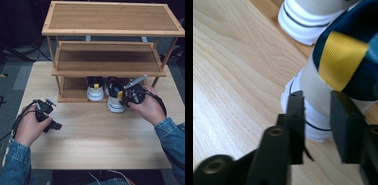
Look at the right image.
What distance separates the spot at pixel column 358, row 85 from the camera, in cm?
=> 9.0 centimetres
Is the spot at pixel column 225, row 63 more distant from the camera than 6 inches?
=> yes
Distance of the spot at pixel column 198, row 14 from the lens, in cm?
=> 26.0 centimetres
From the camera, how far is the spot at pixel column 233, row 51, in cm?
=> 23.6 centimetres
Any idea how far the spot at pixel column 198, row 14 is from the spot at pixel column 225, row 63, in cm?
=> 9.7 centimetres
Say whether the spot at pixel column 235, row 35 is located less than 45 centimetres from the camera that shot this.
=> yes
